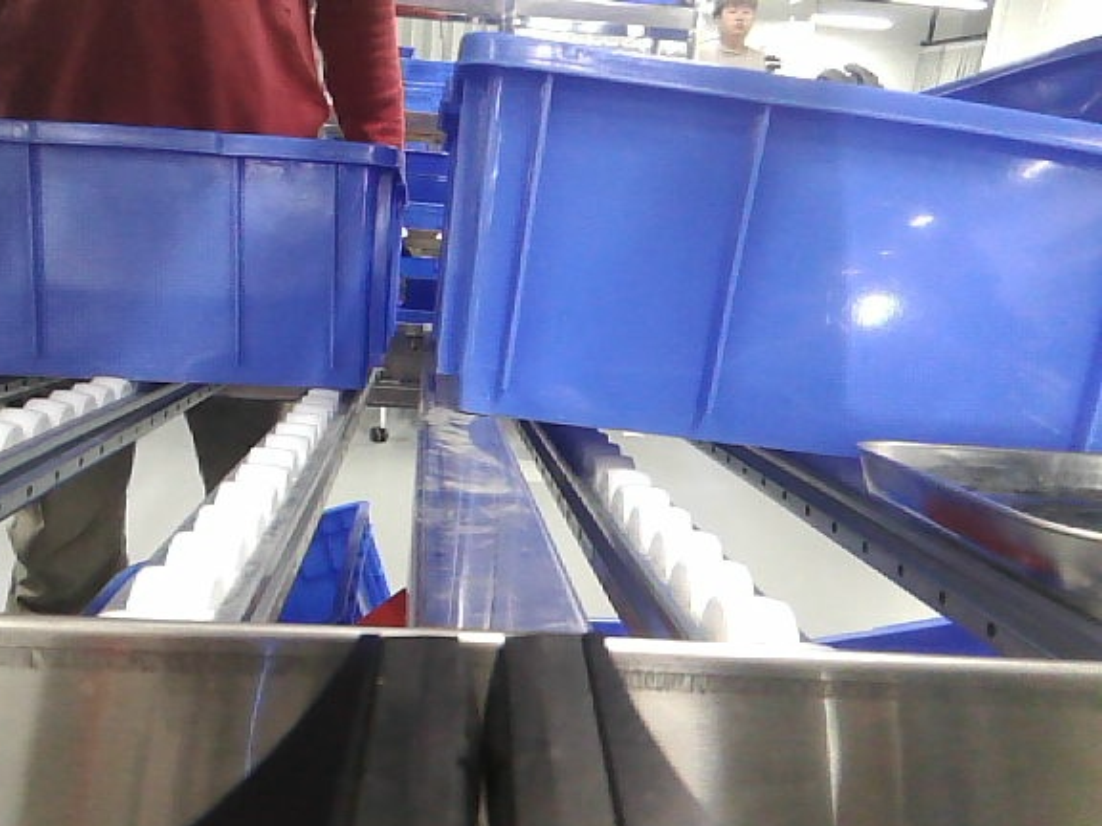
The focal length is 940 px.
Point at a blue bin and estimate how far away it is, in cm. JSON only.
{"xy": [708, 253], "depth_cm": 46.4}
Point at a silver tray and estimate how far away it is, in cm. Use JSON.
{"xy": [1018, 492], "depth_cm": 46.6}
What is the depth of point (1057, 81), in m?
0.585
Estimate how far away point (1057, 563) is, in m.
0.329
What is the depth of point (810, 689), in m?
0.171
